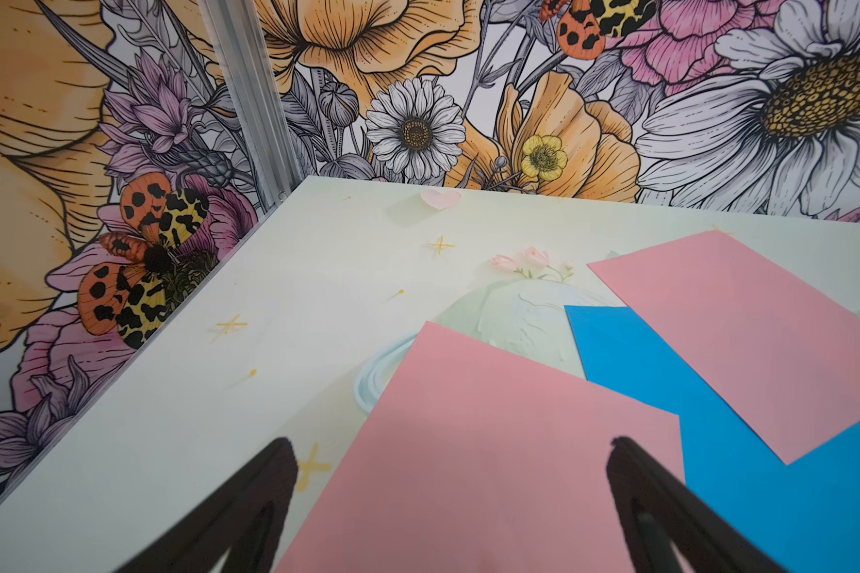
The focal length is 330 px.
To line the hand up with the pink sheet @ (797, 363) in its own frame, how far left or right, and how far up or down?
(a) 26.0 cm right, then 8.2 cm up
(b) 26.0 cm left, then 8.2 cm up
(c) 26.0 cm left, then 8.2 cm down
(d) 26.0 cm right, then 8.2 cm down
(d) 26.0 cm right, then 8.2 cm down
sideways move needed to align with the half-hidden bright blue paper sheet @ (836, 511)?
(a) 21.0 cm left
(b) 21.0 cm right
(b) 21.0 cm right
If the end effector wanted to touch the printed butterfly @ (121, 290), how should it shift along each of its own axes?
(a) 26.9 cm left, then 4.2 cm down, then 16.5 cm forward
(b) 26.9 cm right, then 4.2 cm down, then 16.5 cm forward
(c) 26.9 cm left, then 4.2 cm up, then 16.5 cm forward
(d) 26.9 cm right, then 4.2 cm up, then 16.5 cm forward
(a) 26.9 cm left, then 4.2 cm down, then 16.5 cm forward
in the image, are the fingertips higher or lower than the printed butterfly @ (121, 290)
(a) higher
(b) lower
(b) lower
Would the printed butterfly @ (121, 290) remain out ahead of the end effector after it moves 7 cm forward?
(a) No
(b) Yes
(b) Yes
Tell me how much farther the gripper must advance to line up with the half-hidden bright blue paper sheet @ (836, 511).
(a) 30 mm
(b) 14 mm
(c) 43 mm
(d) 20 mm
(c) 43 mm
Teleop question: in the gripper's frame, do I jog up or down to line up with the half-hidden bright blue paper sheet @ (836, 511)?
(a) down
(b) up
(a) down
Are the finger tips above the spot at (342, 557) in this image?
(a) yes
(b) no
(a) yes
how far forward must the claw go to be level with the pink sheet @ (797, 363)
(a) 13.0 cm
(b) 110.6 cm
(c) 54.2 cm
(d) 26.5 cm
(a) 13.0 cm
